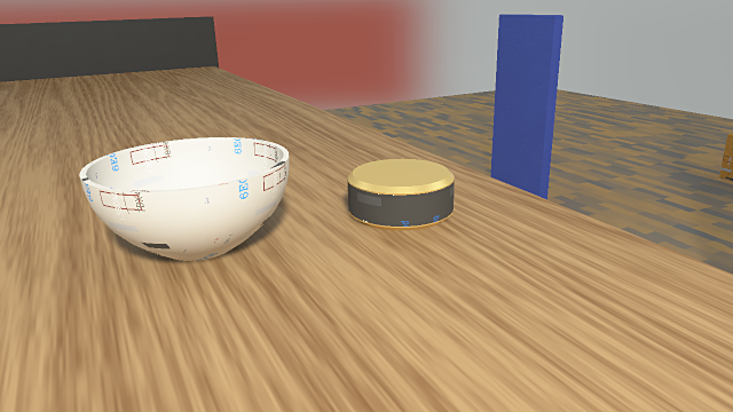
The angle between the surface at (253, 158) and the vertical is 11°.
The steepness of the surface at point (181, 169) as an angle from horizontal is 69°.
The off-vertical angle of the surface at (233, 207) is 13°.
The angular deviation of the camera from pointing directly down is 70°.
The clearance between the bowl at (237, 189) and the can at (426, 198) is 53 mm.
